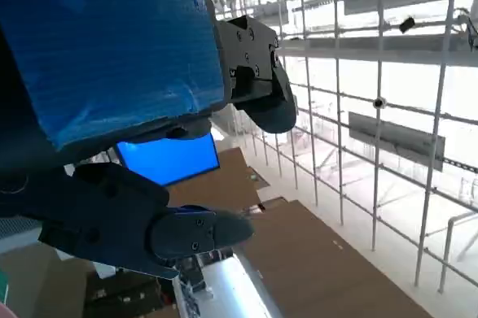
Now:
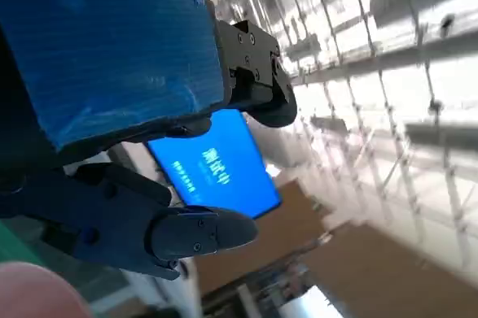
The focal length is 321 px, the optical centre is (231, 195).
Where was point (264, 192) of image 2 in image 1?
[204, 154]
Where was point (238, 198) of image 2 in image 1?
[176, 154]
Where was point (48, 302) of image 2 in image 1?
out of view
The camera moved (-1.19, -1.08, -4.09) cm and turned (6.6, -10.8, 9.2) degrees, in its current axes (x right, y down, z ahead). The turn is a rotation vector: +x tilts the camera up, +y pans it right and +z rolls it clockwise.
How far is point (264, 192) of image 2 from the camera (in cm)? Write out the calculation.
In image 1: (204, 154)
Lens distortion: small
Corrected for the turn = (204, 154) rotated by (-6.6, 10.8, -9.2) degrees = (261, 191)
Parallax in x = 261 - 264 = -3 px, too small to triangulate
Estimated depth ~ 120.2 cm
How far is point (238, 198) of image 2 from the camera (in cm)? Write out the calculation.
In image 1: (176, 154)
Lens distortion: small
Corrected for the turn = (176, 154) rotated by (-6.6, 10.8, -9.2) degrees = (234, 196)
Parallax in x = 234 - 238 = -4 px, too small to triangulate
Estimated depth ~ 118.3 cm
